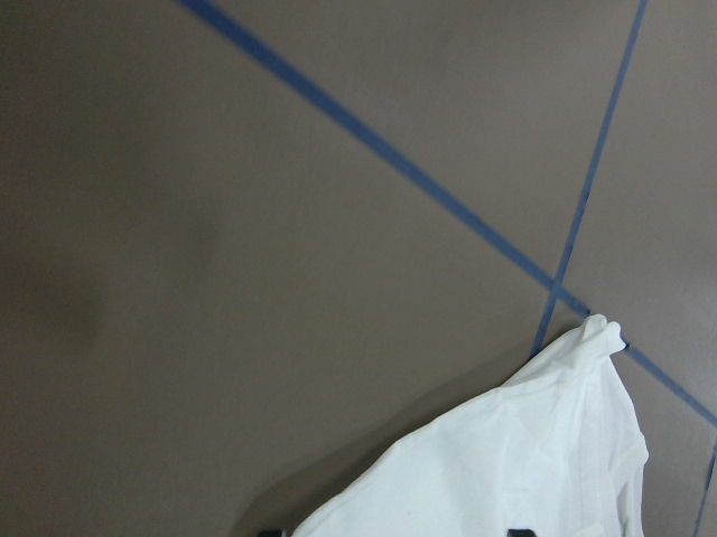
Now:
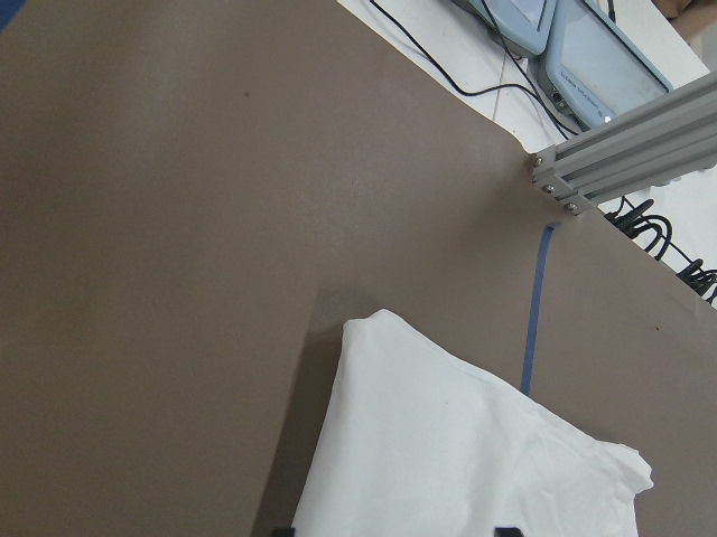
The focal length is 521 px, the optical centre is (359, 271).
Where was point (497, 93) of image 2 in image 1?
out of view
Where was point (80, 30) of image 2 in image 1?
out of view
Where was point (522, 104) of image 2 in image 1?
out of view
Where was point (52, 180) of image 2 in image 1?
out of view
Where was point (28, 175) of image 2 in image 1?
out of view
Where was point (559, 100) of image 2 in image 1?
out of view
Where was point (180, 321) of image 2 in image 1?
out of view
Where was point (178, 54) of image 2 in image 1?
out of view
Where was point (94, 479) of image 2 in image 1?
out of view
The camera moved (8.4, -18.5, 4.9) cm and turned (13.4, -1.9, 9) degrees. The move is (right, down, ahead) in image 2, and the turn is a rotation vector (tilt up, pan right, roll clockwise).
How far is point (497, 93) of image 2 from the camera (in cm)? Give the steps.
In image 1: out of view, so can't triangulate
Depth by eye ~ 65.1 cm
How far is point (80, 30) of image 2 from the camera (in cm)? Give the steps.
In image 1: out of view, so can't triangulate
Depth by eye ~ 27.2 cm
